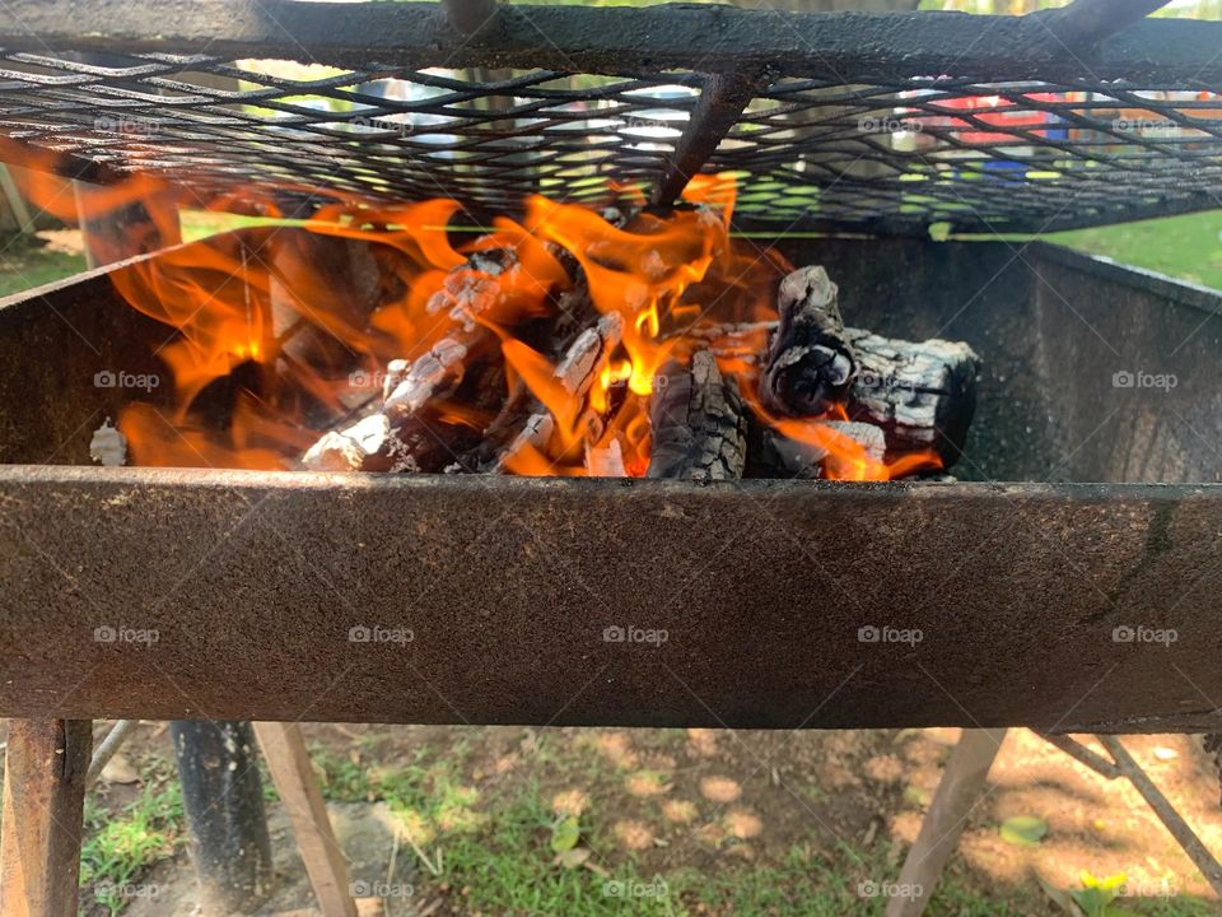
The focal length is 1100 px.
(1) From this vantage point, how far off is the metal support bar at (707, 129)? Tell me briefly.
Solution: 55.1 centimeters or so.
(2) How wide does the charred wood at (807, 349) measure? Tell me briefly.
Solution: 5.1 centimeters or so.
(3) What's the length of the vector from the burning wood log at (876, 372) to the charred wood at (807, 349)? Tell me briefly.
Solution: 6.9 centimeters or so.
